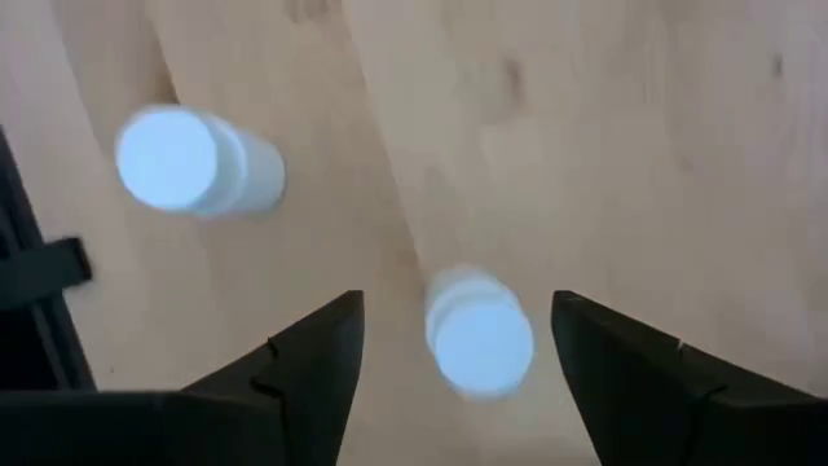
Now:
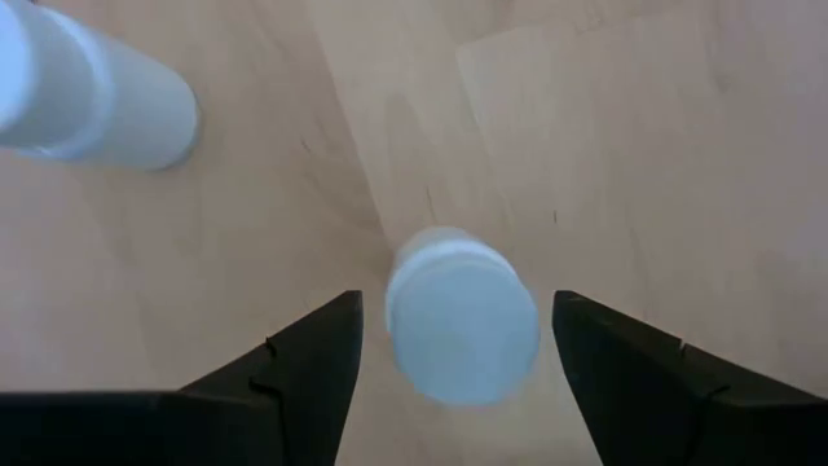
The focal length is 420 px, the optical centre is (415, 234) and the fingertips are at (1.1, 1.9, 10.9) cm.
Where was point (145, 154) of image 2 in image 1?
[252, 207]
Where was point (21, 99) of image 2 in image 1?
[206, 185]
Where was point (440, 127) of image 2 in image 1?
[464, 190]
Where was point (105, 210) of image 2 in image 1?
[208, 244]
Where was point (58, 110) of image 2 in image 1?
[222, 190]
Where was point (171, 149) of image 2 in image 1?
[265, 201]
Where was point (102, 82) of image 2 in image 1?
[243, 168]
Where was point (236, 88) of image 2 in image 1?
[314, 154]
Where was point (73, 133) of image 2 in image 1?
[217, 201]
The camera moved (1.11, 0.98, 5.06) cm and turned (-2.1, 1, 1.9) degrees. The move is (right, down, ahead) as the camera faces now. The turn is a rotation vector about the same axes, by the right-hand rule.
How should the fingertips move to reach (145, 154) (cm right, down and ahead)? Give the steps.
In image 1: (252, 207)
Lens distortion: small
Corrected for the turn = (252, 207) rotated by (2.1, -1, -1.9) degrees = (242, 197)
Disparity in x = 242 − 145 = 97 px
Pixels from centre = 242 − 415 = -173 px
Depth = (focal length × move right − pixels from centre × move ahead) ÷ disparity = (420 × 1.11 − (-173) × 5.06) ÷ 97 = (466.2 − (-875.38)) ÷ 97 = 1341.58 ÷ 97 = 13.8 cm
Right of the camera = (x − centre x) × depth ÷ focal length = (145 − 415) × 13.8 ÷ 420 = -8.9 cm
Down from the camera = (y − centre y) × depth ÷ focal length = (154 − 234) × 13.8 ÷ 420 = -2.6 cm
Offset = (right, down, depth) − fingertips = (-8.9, -2.6, 13.8) − (1.1, 1.9, 10.9) = (-10.0, -4.5, 2.9) cm
If I closed now, would that point be between the fingertips? no
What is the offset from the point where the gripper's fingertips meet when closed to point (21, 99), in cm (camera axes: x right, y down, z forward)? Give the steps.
In image 1: (206, 185)
Lens distortion: small
Corrected for the turn = (206, 185) rotated by (2.1, -1, -1.9) degrees = (194, 176)
Disparity in x = 194 − 21 = 173 px
Pixels from centre = 194 − 415 = -221 px
Depth = (focal length × move right − pixels from centre × move ahead) ÷ disparity = (420 × 1.11 − (-221) × 5.06) ÷ 173 = (466.2 − (-1118.26)) ÷ 173 = 1584.46 ÷ 173 = 9.2 cm
Right of the camera = (x − centre x) × depth ÷ focal length = (21 − 415) × 9.2 ÷ 420 = -8.6 cm
Down from the camera = (y − centre y) × depth ÷ focal length = (99 − 234) × 9.2 ÷ 420 = -3.0 cm
Offset = (right, down, depth) − fingertips = (-8.6, -3.0, 9.2) − (1.1, 1.9, 10.9) = (-9.7, -4.9, -1.7) cm
If I closed now, would that point be between the fingertips? no
